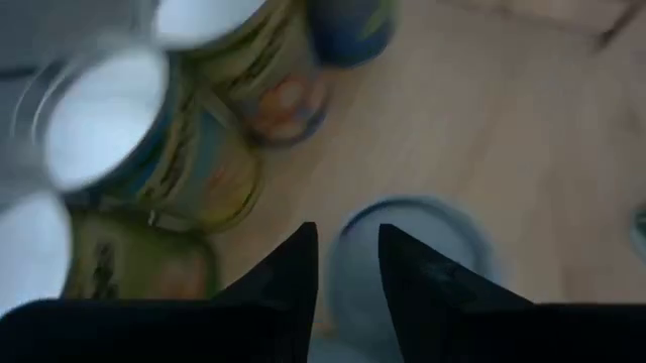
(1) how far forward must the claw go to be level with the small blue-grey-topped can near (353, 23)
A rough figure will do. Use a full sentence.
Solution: The gripper's remaining advance to be level with the small blue-grey-topped can near (353, 23) is 0.10 meters.
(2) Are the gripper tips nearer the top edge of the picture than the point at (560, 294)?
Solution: Yes.
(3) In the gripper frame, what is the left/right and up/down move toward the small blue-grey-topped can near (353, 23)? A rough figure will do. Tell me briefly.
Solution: Move 0.01 meters right and 0.08 meters up.
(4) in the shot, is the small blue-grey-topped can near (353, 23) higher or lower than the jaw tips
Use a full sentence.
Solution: In the shot, the small blue-grey-topped can near (353, 23) appears higher than the jaw tips.
